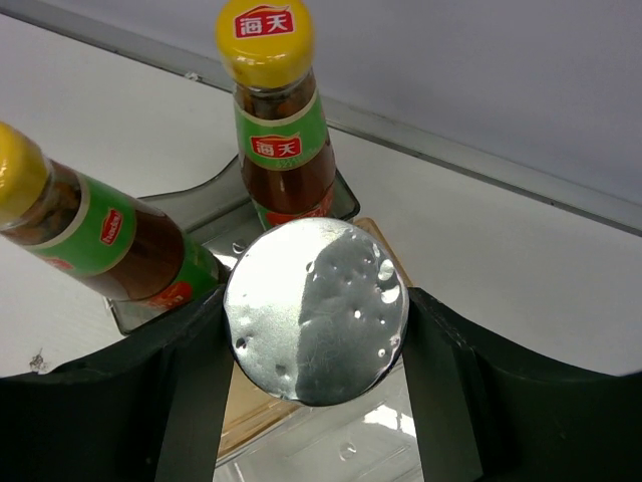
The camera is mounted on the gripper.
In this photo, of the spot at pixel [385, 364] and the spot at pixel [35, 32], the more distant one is the spot at pixel [35, 32].
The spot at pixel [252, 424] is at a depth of 27 cm.
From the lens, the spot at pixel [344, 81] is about 34 cm away.
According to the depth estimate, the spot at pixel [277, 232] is 12 cm from the camera.
